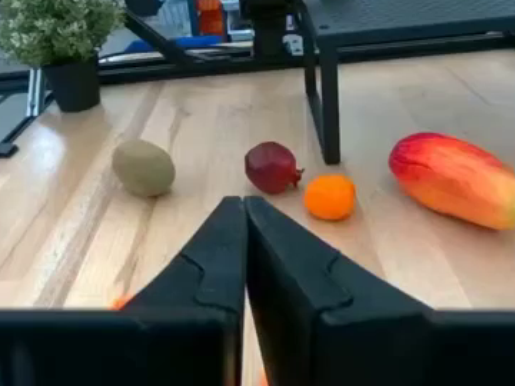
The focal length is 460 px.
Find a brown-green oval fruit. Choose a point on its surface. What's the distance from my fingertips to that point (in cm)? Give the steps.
Where the fingertips would meet: pixel (239, 214), depth ≈ 10.9 cm
Brown-green oval fruit: pixel (140, 162), depth ≈ 44.5 cm
Ahead = object depth − fingertip depth = 44.5 − 10.9 = 33.6 cm
Right of the fingertips ≈ -6.2 cm
Down from the fingertips ≈ 0.7 cm
Distance = √(ahead² + right² + down²) = √(33.6² + (-6.2)² + 0.7²) = 34.2 cm
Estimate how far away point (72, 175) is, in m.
0.522
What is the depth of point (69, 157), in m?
0.564
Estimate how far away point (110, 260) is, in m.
0.382
